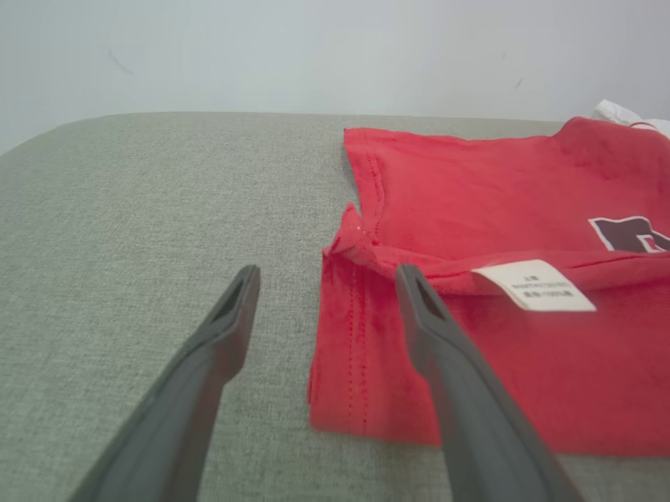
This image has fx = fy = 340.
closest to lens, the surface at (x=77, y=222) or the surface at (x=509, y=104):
The surface at (x=77, y=222).
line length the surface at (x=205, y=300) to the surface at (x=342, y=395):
7.6 cm.
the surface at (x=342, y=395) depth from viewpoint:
12.1 cm.
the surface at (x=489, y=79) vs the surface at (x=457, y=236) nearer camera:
The surface at (x=457, y=236).
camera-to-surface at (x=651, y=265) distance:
15.3 cm.
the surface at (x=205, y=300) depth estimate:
15.2 cm.
